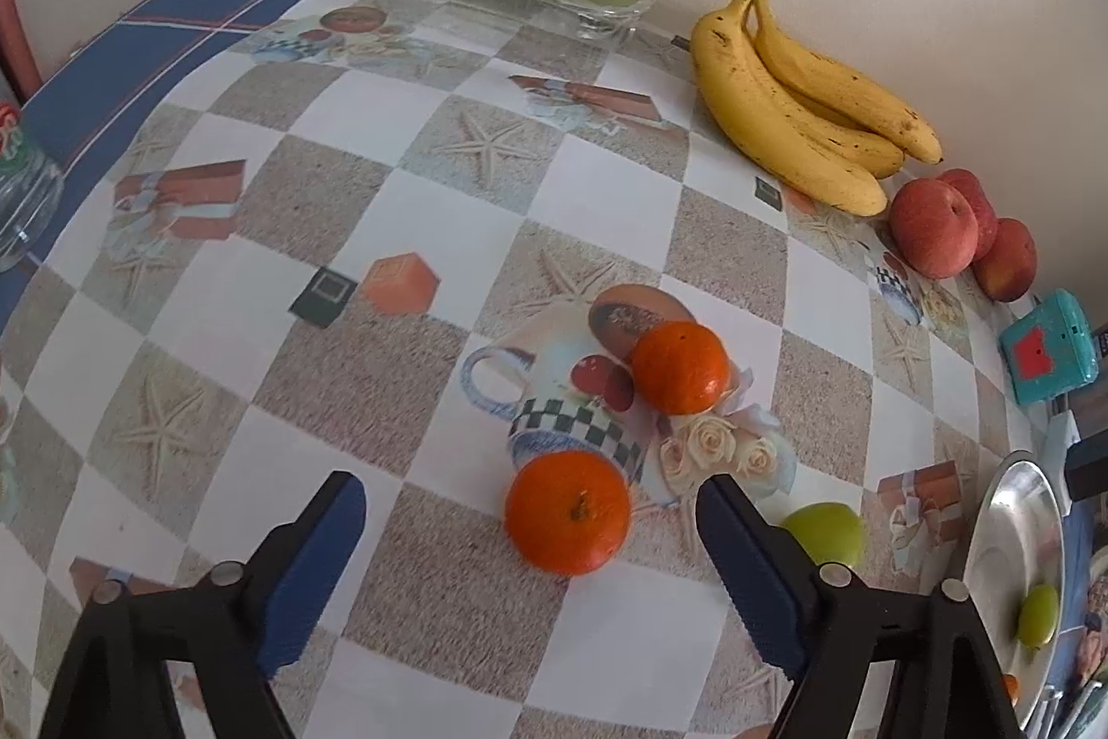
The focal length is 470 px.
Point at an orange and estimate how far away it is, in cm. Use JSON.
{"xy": [568, 502], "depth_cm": 13.1}
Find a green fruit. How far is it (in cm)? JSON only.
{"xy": [827, 530], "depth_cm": 13.8}
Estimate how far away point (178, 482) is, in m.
0.137
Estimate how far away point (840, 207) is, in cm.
24.5
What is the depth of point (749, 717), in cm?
13.2
